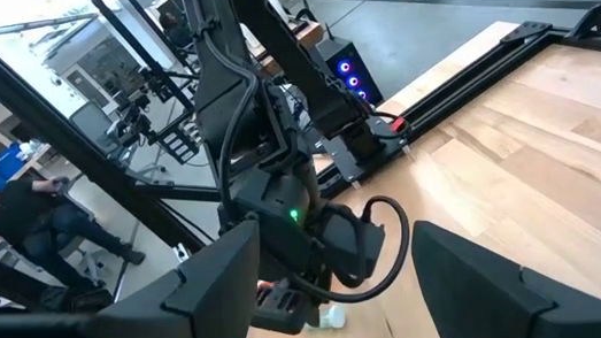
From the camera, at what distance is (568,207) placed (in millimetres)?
402

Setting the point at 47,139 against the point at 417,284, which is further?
the point at 47,139

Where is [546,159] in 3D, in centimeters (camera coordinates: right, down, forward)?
(31.2, -1.2, 46.5)

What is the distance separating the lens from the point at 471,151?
555 millimetres

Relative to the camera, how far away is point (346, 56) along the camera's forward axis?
242.0 cm

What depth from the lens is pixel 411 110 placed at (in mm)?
689

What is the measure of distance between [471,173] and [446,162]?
5.2 cm

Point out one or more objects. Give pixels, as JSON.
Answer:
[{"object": "person", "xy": [9, 217]}]

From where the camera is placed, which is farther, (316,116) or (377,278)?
(316,116)

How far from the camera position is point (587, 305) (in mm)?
60

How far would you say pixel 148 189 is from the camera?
0.61 m

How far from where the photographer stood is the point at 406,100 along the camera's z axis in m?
0.76

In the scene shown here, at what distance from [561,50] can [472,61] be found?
5.88 inches

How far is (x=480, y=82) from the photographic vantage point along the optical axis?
0.64 m

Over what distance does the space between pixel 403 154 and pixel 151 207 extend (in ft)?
1.43

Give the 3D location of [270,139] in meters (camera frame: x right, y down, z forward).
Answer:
(-0.024, -0.023, 0.300)

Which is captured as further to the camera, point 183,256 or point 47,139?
point 183,256

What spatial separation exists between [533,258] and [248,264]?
0.40 metres
